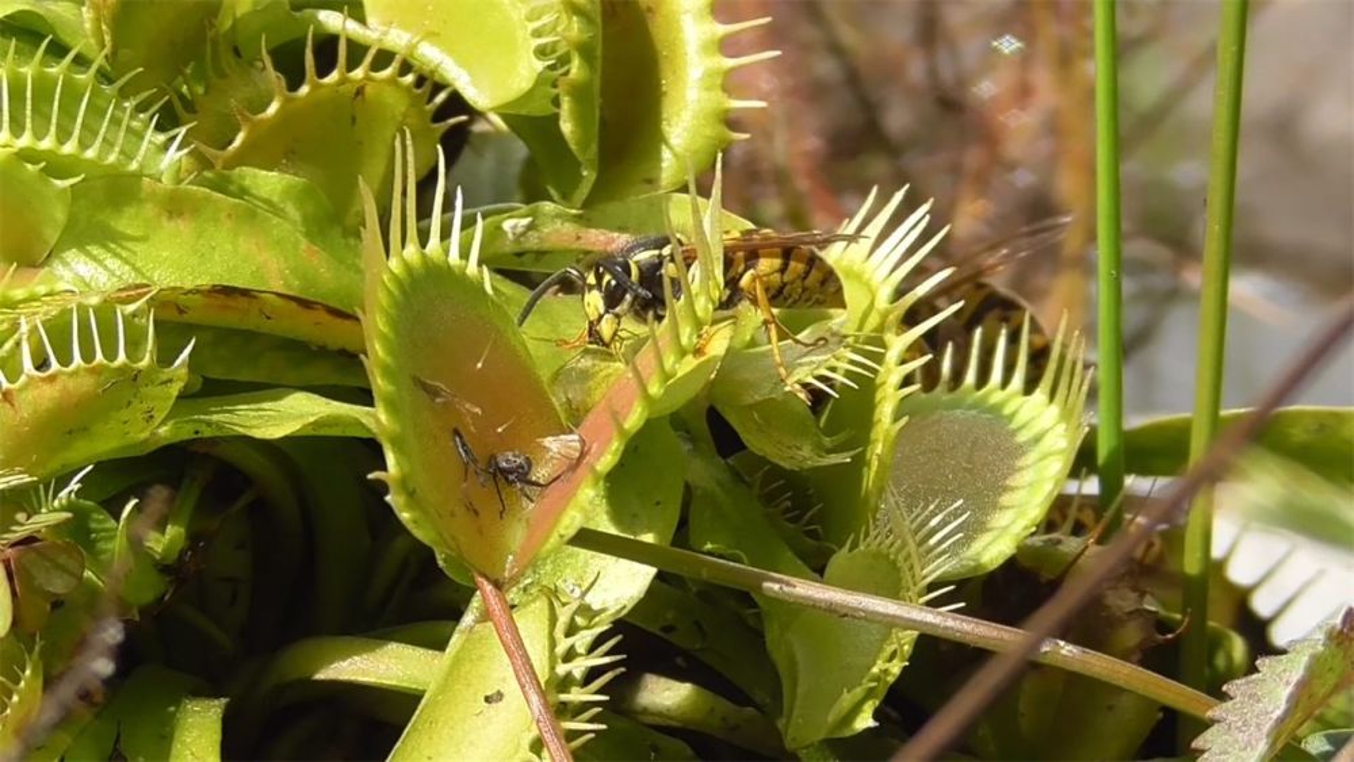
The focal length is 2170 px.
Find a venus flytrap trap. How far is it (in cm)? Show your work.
Location: (339, 125)
Opposite edges: (198, 144), (461, 119)
Apparent size = √((461 − 198)² + (144 − 119)²) = 264 px
Physical size ≈ 1.4 cm
Distance from the camera = focal length × physical size ÷ apparent size = 2170 × 1.4 ÷ 264 = 11.5 cm
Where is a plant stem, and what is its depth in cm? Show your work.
Location: (895, 616)
Opposite edges: (576, 535), (1215, 703)
Apparent size = √((1215 − 576)² + (703 − 535)²) = 661 px
Physical size ≈ 3.0 cm
Distance from the camera = focal length × physical size ÷ apparent size = 2170 × 3.0 ÷ 661 = 9.8 cm
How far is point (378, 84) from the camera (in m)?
0.12
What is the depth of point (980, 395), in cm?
12.1
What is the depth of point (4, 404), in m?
0.10
